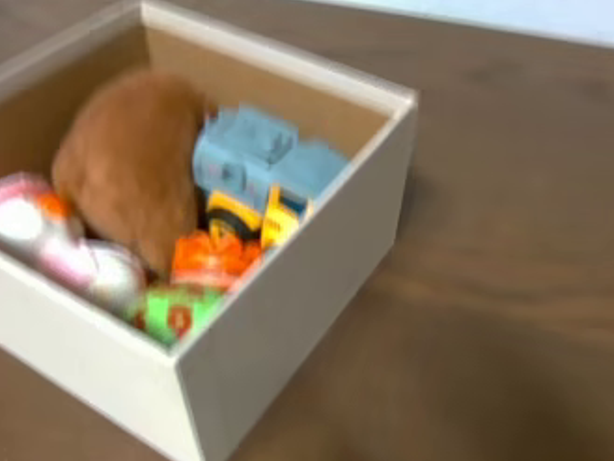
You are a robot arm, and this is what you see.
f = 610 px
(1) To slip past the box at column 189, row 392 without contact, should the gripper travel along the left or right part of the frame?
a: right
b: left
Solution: a: right
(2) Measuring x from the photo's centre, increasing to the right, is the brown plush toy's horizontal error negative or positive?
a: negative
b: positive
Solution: a: negative
